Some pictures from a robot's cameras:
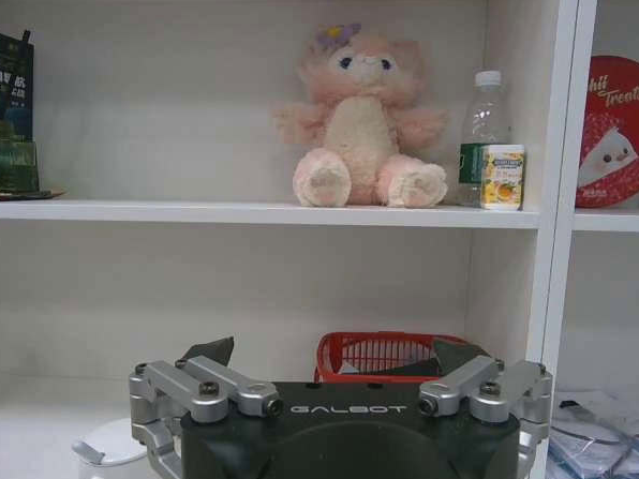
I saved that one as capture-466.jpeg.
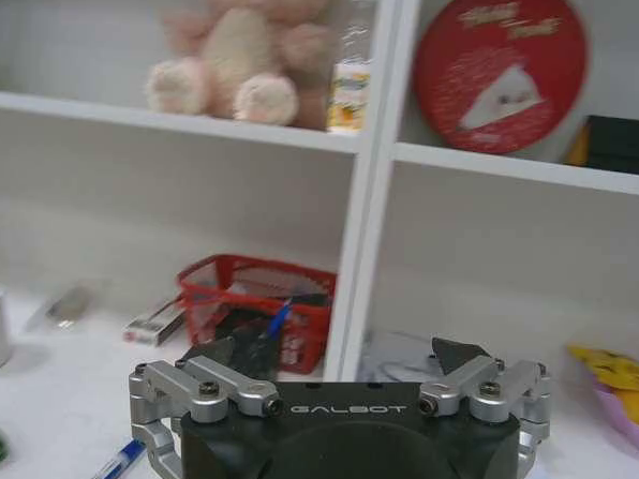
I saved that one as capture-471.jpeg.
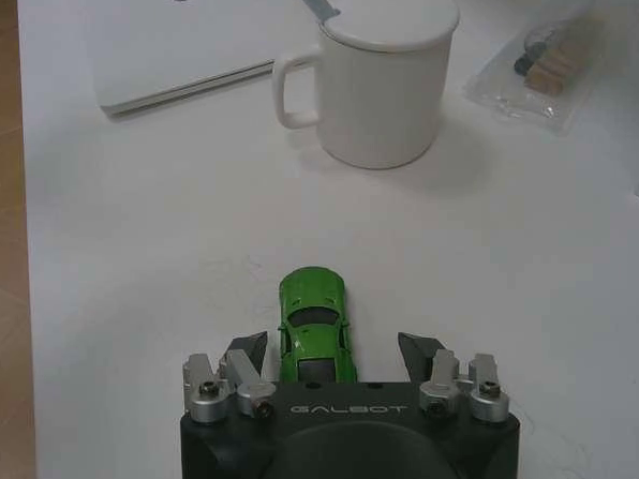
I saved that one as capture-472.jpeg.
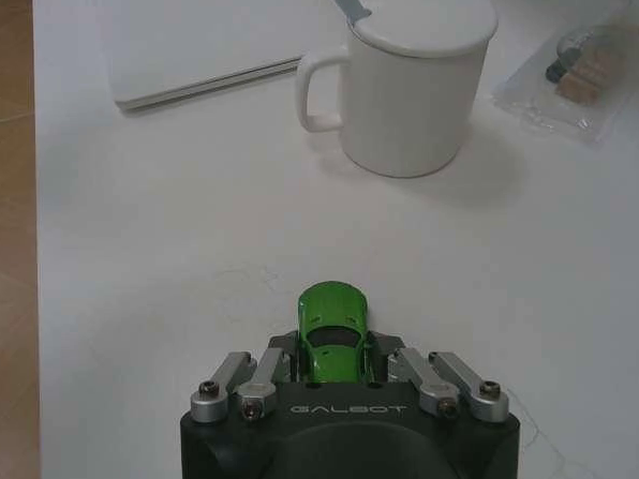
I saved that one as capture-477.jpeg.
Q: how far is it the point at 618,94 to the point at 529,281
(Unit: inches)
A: 8.1 inches
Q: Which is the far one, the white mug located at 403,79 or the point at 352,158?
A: The point at 352,158
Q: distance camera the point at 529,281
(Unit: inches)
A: 9.8 inches
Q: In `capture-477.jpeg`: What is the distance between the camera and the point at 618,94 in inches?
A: 13.4 inches
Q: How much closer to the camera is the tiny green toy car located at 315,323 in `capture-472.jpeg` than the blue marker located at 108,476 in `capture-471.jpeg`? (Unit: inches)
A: 7.0 inches
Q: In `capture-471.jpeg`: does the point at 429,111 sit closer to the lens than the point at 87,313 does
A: Yes
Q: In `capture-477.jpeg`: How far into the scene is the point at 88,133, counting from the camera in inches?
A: 12.8 inches
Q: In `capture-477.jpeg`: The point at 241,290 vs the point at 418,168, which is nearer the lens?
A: The point at 241,290
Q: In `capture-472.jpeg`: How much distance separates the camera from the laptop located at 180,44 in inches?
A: 15.3 inches
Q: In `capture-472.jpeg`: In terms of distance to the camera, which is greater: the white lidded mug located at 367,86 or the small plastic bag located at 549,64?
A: The small plastic bag
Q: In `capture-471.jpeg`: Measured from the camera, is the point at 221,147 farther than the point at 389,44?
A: Yes
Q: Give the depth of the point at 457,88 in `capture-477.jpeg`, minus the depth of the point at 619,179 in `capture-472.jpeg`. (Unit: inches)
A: -2.2 inches
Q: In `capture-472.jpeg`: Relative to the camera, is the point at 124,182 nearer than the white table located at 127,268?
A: No
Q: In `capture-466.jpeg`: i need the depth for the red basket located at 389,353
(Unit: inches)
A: 29.0 inches
